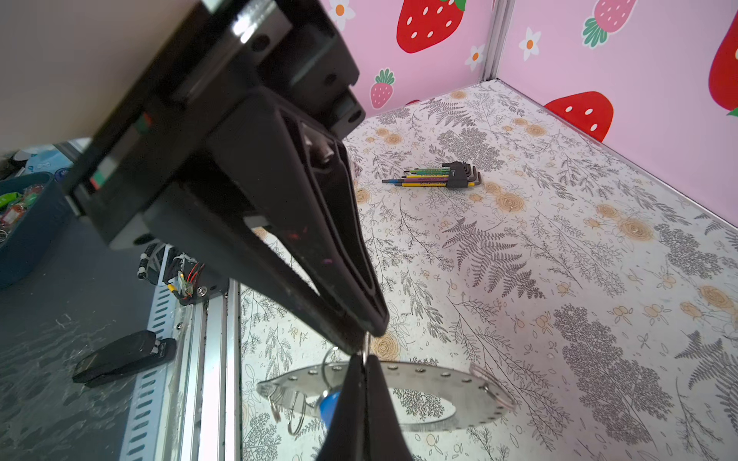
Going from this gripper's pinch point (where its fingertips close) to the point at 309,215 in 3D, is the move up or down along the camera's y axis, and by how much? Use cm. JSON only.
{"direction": "up", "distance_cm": 5.3}

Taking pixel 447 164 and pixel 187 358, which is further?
pixel 447 164

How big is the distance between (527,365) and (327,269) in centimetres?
32.6

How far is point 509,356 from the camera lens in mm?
308

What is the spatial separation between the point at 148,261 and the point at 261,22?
1.710ft

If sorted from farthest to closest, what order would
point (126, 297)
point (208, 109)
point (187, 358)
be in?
point (126, 297) > point (187, 358) > point (208, 109)

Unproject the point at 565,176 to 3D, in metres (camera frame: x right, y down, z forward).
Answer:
(0.362, -0.079, 0.466)

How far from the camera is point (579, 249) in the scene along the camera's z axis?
379 mm

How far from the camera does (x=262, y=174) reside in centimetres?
7.3

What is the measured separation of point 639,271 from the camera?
35.0cm

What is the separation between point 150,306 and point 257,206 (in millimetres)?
463

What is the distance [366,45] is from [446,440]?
706 millimetres

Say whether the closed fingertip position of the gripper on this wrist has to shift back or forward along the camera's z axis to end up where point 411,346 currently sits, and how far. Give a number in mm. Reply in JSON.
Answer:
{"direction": "forward", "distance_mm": 233}

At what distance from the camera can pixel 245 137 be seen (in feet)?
0.231

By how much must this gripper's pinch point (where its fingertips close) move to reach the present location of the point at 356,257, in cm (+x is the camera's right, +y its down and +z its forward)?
(-0.3, -3.7, 1.5)

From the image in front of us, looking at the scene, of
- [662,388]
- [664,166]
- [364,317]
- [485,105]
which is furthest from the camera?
[485,105]

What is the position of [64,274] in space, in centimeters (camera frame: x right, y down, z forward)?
(-53.4, 8.4, 45.9)

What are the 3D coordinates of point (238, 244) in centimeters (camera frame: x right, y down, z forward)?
(-3.8, 0.6, 7.9)

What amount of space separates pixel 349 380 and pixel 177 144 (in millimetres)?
81

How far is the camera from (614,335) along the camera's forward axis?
30.8 centimetres

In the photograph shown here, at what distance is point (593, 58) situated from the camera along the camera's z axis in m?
0.507

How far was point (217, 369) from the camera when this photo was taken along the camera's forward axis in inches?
13.32

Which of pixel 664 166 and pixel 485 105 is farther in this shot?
pixel 485 105

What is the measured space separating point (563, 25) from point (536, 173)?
32.1 cm

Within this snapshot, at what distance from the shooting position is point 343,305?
9.0 centimetres

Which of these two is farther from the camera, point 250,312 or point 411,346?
point 250,312

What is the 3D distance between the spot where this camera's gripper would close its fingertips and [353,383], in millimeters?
17
